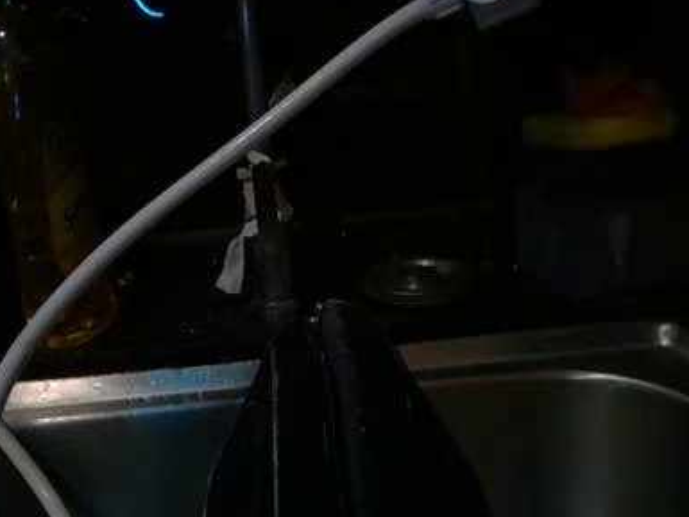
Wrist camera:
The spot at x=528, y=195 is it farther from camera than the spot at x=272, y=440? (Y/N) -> Y
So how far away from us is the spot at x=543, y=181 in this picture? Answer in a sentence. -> The z-distance from the camera to the spot at x=543, y=181 is 20.1 inches.
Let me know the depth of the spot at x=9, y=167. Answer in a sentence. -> The depth at the spot at x=9, y=167 is 17.6 inches.
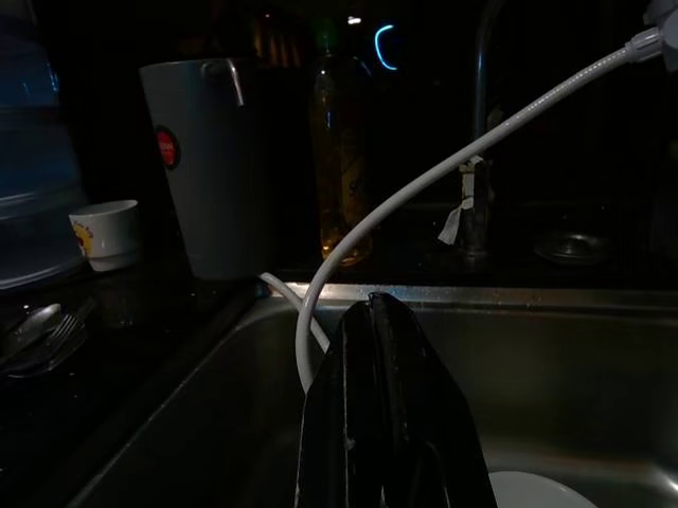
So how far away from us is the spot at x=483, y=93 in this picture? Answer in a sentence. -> The z-distance from the camera to the spot at x=483, y=93 is 16.5 inches.
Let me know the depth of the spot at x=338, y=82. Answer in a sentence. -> The depth at the spot at x=338, y=82 is 17.7 inches.
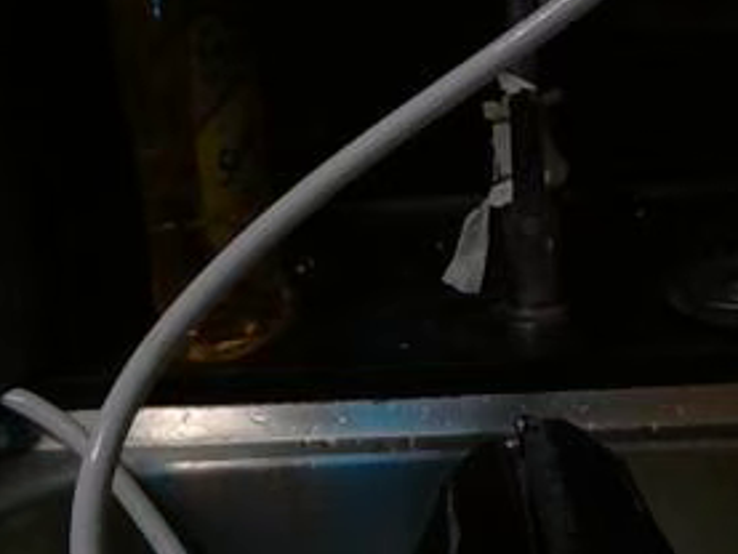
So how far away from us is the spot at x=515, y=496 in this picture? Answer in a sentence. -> The z-distance from the camera to the spot at x=515, y=496 is 3.5 inches.
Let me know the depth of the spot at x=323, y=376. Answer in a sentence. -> The depth at the spot at x=323, y=376 is 19.9 inches.
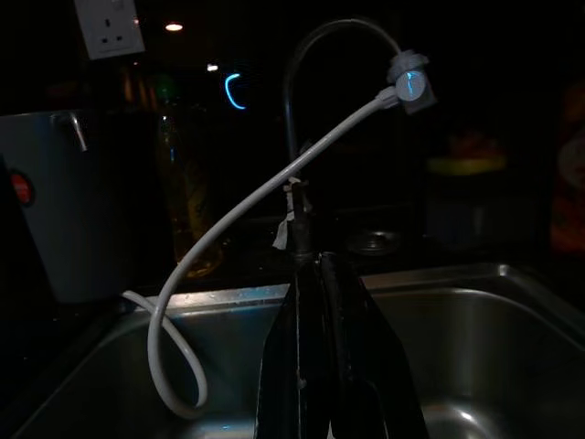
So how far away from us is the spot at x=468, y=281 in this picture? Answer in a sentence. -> The z-distance from the camera to the spot at x=468, y=281 is 18.1 inches.
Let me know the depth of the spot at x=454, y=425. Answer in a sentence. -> The depth at the spot at x=454, y=425 is 18.1 inches.
